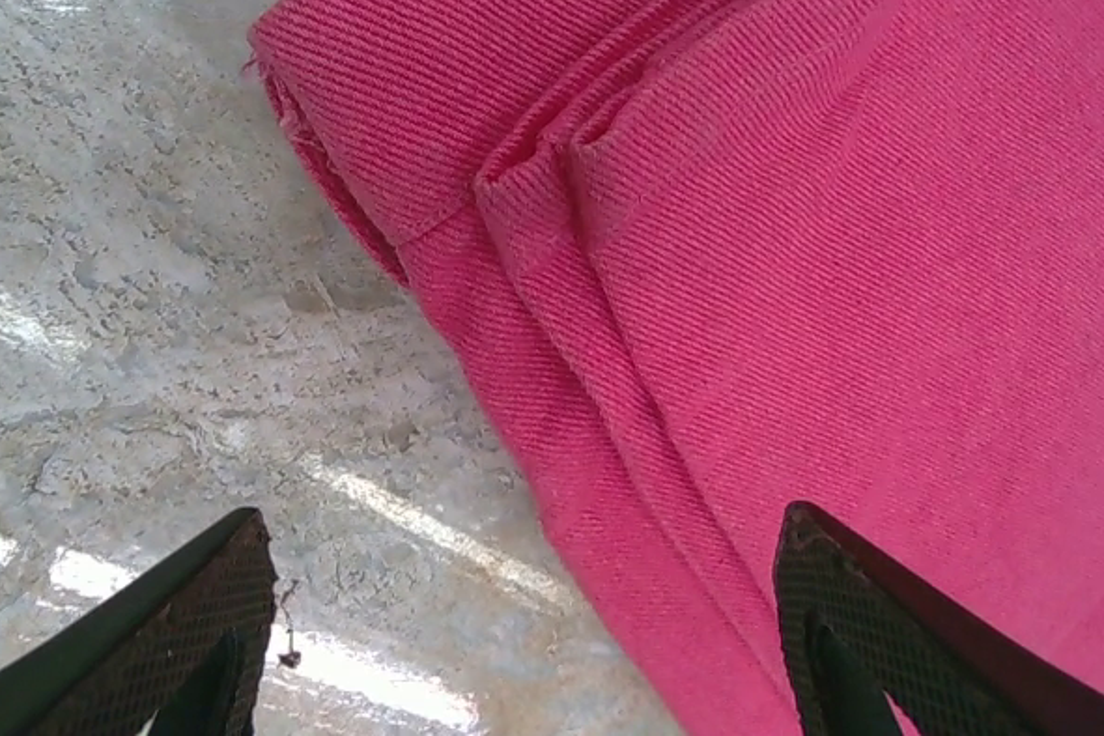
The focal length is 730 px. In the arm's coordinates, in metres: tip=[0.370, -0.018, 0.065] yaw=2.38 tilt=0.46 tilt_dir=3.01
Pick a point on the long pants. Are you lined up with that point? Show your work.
Long pants: pixel (757, 213)
Spot straight below the gripper: (414, 402)
Offset right in the image ≈ 0.061 m
Offset up in the image ≈ 0.039 m
Image right, in the arm's axes = (cos(yaw), sin(yaw)) = (cos(2.38), sin(2.38)) = (-0.724, 0.690)
Image up, in the arm's axes = (-sin(yaw), cos(yaw)) = (-0.690, -0.724)
Move = offset right × image right + offset up × image up = 0.061 × (-0.724, 0.690) + 0.039 × (-0.690, -0.724) = (-0.071, 0.014) m
New position = tip + move = (0.370, -0.018) + (-0.071, 0.014) = (0.299, -0.004) m
Distance to move = √((-0.071)² + 0.014²) = 0.072 m
Lined up (within 0.02 m)? 0.072 ≥ 0.02, so no
